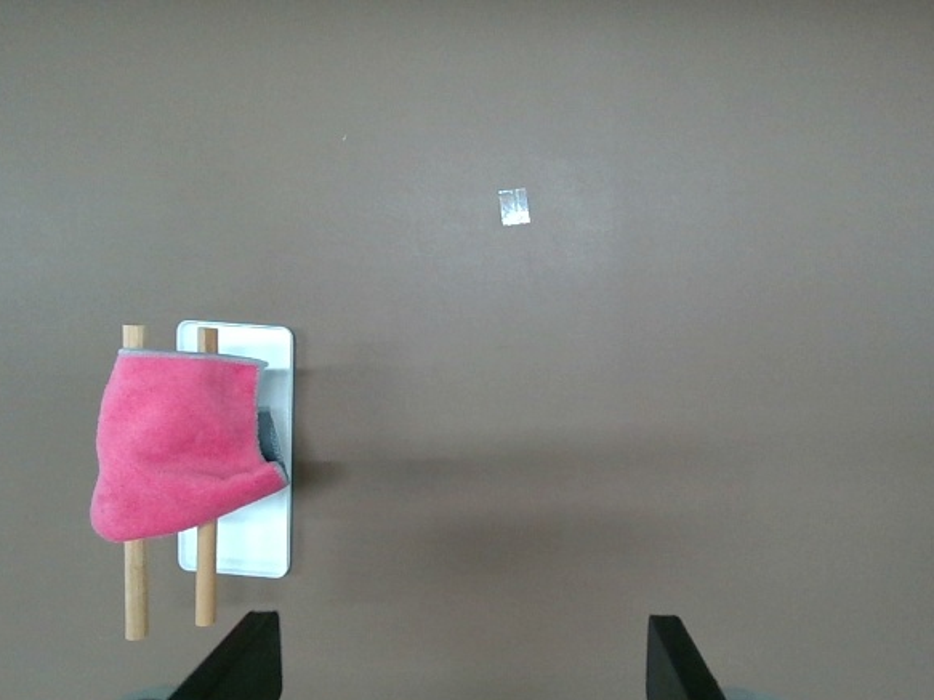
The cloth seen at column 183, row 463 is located 37.0 centimeters from the end effector's fingertips.
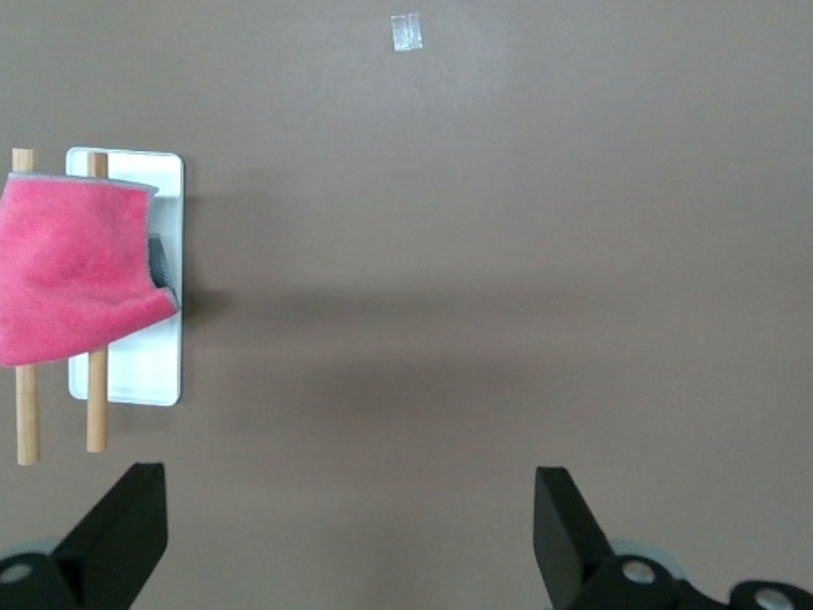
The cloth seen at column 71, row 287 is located 36.8 centimeters from the end effector's fingertips.
